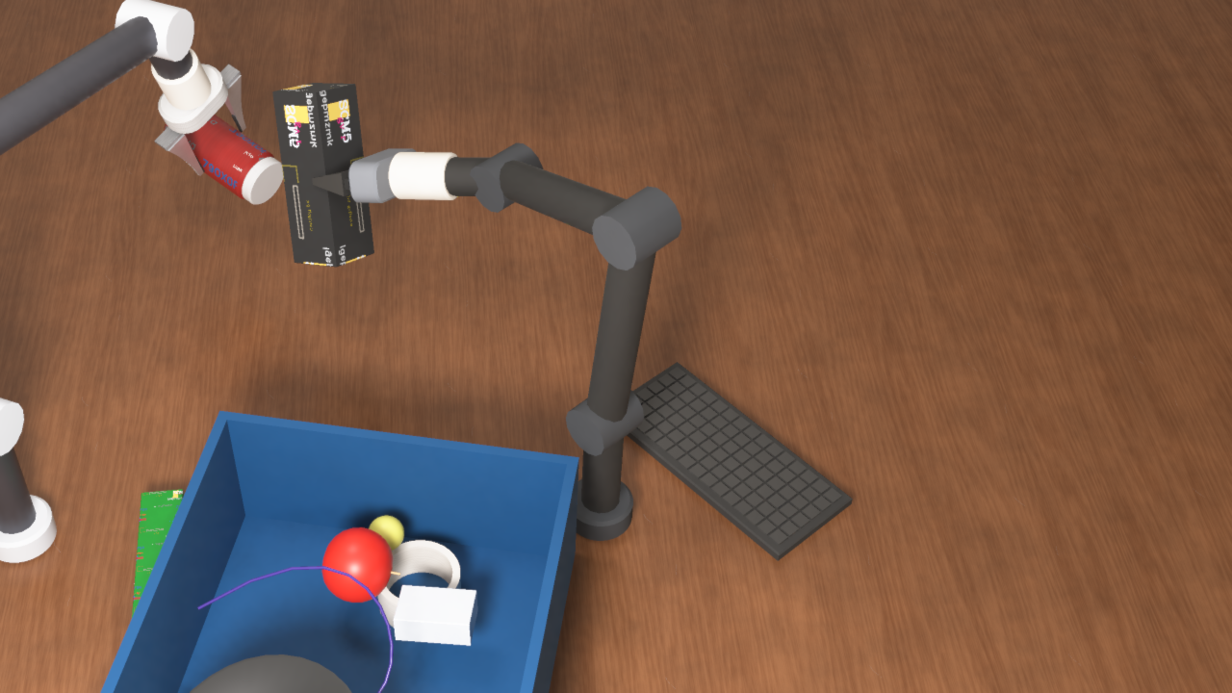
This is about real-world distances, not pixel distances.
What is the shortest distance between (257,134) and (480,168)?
2.240 ft

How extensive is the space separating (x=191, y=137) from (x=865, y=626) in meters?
1.029

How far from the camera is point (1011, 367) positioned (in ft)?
6.853

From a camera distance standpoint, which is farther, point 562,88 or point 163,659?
point 562,88

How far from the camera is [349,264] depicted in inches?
85.60

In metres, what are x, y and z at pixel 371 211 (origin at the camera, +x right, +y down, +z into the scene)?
(-0.348, -0.192, 2.254)

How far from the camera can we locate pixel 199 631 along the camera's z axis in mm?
1737

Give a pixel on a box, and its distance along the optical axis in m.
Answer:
(318, 152), 1.884 m

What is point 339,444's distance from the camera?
5.717ft

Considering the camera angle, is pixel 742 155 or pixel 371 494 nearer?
pixel 371 494

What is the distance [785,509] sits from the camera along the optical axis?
6.170ft

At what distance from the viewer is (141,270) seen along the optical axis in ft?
7.043

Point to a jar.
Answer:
[236, 161]

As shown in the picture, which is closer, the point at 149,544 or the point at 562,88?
the point at 149,544

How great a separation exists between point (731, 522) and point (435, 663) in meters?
0.392

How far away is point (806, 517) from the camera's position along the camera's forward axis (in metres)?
1.874

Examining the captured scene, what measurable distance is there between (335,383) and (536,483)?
1.298ft

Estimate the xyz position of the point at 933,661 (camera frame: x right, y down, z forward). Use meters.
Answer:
(0.351, 0.349, 1.759)

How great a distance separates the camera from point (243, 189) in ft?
6.551
